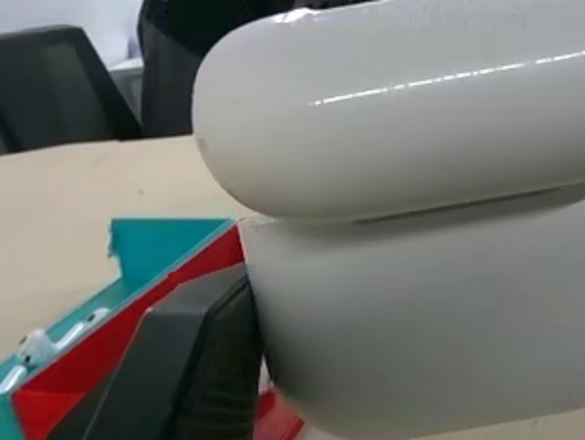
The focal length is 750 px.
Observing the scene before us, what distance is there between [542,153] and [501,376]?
26 millimetres

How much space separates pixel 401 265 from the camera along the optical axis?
0.265ft

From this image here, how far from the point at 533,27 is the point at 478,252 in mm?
24

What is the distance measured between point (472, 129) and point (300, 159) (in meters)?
0.017

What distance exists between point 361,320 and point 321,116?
0.076 ft

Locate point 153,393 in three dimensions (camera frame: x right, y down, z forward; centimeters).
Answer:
(-1.2, 1.6, 6.9)

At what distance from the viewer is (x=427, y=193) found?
0.250 feet

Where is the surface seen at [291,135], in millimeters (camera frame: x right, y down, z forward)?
(0, -9, 76)

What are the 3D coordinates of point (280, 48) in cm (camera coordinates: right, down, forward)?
(-0.1, -1.8, 8.1)

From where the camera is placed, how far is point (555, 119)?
0.236 feet

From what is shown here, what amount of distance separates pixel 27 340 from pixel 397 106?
1.074 ft

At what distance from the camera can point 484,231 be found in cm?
7.9

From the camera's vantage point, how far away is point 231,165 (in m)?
0.081

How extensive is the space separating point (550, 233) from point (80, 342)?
23.3 centimetres

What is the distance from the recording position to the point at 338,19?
8.2 centimetres

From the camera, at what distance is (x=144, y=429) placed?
0.065m

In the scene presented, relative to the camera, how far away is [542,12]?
0.075m

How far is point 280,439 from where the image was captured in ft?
0.886
